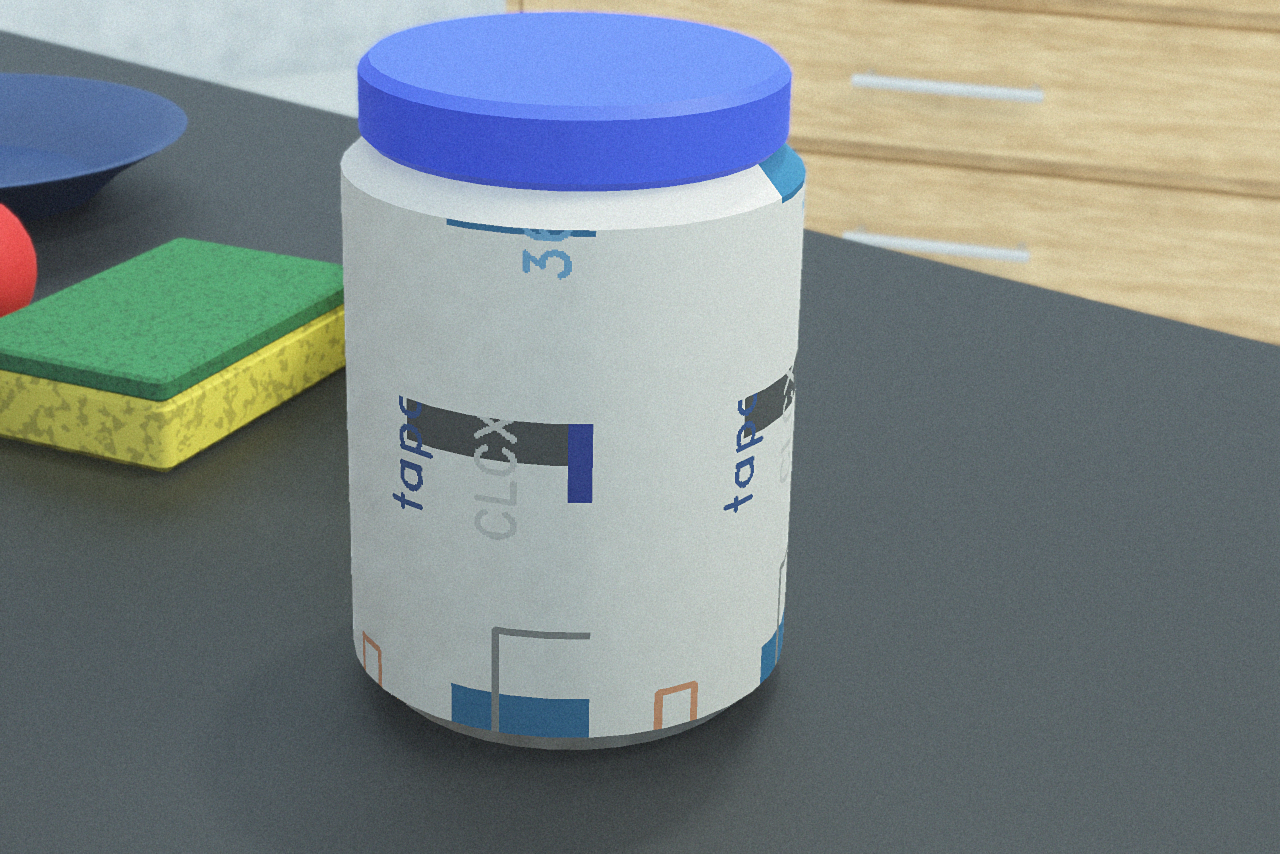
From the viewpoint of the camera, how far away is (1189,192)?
6.478 ft

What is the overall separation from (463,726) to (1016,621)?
0.414 feet

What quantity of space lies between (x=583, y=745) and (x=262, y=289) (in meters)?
0.215

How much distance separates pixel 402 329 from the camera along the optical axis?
411 millimetres

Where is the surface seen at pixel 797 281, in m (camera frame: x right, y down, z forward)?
(0.029, -0.027, 0.430)

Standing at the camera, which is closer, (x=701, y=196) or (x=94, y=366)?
(x=701, y=196)

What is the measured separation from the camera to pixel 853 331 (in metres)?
0.657

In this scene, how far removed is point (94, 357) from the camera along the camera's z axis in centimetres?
55.6

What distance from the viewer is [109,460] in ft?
1.837

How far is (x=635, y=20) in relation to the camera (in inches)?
17.84

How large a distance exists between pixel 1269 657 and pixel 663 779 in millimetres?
135

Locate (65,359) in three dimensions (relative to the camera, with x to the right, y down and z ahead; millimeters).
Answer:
(-137, -16, 554)

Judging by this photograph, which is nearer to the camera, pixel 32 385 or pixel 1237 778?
pixel 1237 778

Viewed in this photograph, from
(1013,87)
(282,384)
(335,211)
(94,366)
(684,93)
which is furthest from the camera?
(1013,87)

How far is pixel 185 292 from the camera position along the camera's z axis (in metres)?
0.602

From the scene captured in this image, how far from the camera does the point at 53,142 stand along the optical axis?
31.60 inches

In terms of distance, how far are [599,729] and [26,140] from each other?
1.496 feet
